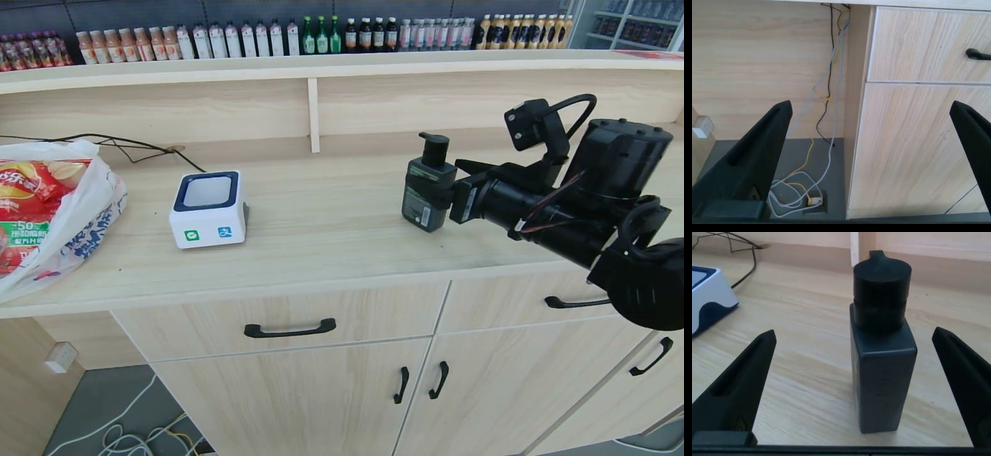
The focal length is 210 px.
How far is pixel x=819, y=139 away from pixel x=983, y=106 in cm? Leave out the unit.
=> 96.2
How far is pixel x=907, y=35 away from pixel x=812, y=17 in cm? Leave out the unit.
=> 55.5
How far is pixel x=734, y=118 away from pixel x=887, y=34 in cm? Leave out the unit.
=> 107.2
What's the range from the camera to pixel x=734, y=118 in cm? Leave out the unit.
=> 116.8
